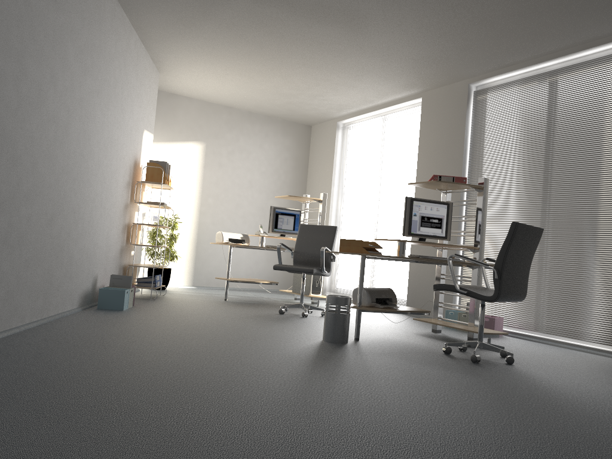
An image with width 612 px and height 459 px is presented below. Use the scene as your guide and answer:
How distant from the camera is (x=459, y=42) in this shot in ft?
17.9

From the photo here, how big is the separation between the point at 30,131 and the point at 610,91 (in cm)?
502

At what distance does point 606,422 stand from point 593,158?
3.31m

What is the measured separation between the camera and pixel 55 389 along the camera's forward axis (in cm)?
234

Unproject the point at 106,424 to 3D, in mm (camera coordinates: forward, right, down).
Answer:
(1960, -739, 719)

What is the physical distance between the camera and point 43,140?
376 cm

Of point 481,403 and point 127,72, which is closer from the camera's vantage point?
point 481,403

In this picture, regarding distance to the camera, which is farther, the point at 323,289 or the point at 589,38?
the point at 323,289

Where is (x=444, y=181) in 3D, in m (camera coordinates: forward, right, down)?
(4.94, 1.29, -0.44)

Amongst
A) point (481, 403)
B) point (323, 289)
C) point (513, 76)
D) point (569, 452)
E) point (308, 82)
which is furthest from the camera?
point (323, 289)

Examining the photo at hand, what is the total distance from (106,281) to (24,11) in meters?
3.04

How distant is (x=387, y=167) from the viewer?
26.0 ft

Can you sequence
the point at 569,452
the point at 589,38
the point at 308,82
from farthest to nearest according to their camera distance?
the point at 308,82 → the point at 589,38 → the point at 569,452

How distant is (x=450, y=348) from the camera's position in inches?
164

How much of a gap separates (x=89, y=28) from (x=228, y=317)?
9.43ft

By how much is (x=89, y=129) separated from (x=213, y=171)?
3.89m

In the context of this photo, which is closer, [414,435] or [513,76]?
[414,435]

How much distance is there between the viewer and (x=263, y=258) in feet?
29.7

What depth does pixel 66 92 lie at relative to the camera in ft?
13.5

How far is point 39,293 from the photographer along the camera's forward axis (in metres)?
3.92

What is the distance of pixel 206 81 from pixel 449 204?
161 inches

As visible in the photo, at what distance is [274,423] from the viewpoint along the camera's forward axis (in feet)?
6.99

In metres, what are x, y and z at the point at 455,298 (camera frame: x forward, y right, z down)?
(6.39, 1.80, 0.83)
